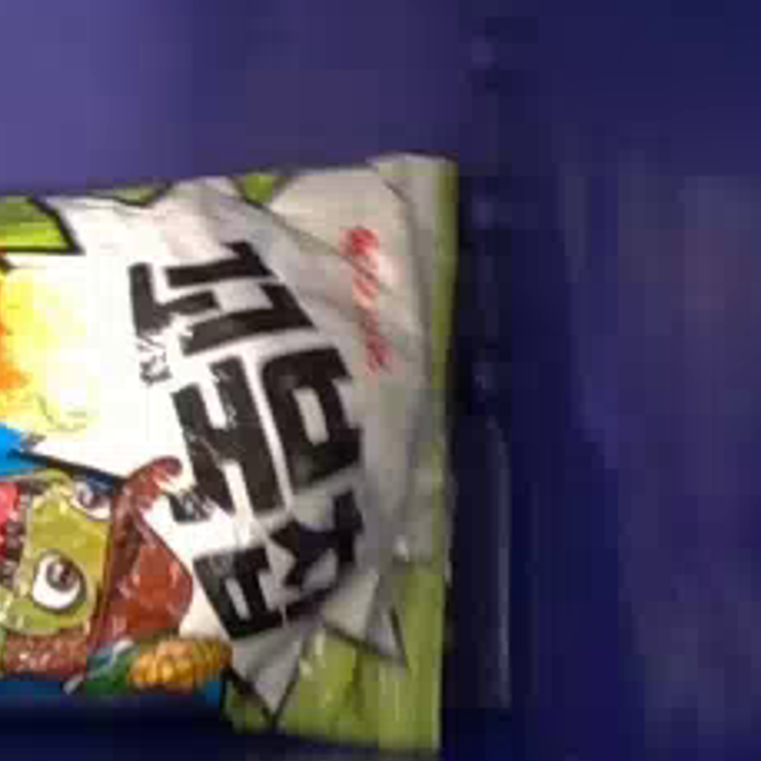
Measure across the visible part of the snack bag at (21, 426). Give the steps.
Physical size ≈ 13.4 cm
Opposite edges: (12, 700), (29, 198)
Apparent size = sqrt((29 - 12)^2 + (700 - 198)^2) = 502 px
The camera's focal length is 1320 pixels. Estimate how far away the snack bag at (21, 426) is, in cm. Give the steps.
Distance = focal length * physical size / apparent size = 1320 * 13.4 / 502 = 35.2 cm
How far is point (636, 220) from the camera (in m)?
0.31
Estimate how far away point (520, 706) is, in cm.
38.2
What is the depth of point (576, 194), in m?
0.35
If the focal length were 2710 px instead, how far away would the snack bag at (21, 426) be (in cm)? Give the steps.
Distance = focal length * physical size / apparent size = 2710 * 13.4 / 502 = 72.3 cm
